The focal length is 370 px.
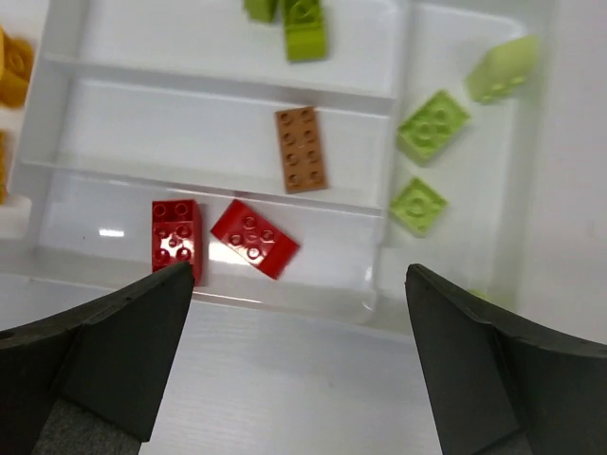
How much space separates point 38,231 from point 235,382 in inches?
7.67

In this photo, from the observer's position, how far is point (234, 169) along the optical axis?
0.293 metres

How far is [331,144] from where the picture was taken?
0.294 metres

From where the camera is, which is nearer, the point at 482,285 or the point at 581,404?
the point at 581,404

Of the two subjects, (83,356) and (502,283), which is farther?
(502,283)

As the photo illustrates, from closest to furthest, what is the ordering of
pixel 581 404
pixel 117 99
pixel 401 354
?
1. pixel 581 404
2. pixel 401 354
3. pixel 117 99

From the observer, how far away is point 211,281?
284 mm

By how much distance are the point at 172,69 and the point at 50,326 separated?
0.259m

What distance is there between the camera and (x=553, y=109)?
0.971ft

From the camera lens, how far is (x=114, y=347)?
93 millimetres

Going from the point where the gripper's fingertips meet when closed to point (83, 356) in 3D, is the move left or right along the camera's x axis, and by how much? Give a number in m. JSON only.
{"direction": "left", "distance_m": 0.044}

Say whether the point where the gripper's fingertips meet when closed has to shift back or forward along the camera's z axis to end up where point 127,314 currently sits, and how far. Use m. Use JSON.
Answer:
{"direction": "back", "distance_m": 0.050}

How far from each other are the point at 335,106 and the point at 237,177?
96mm

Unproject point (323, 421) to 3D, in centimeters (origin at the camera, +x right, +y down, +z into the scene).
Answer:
(0.9, 14.6, 27.4)

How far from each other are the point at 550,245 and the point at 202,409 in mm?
293

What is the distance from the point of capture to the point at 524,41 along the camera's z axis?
25.4 centimetres

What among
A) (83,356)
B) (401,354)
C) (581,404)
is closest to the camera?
(581,404)

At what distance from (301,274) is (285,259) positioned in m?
0.019

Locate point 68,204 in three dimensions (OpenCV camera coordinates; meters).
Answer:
(-0.193, -0.016, 0.292)

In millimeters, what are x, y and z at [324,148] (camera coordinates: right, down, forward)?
(10, -60, 293)

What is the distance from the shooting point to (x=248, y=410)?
0.276 metres

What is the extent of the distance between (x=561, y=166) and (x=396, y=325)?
181 mm

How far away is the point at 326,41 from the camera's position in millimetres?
289

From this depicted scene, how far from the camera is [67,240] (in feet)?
0.947

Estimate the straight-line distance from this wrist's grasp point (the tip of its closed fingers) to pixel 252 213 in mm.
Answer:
134

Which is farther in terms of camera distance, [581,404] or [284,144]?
[284,144]

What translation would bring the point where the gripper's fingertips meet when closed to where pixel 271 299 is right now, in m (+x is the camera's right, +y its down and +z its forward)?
(-0.025, 0.037, 0.133)
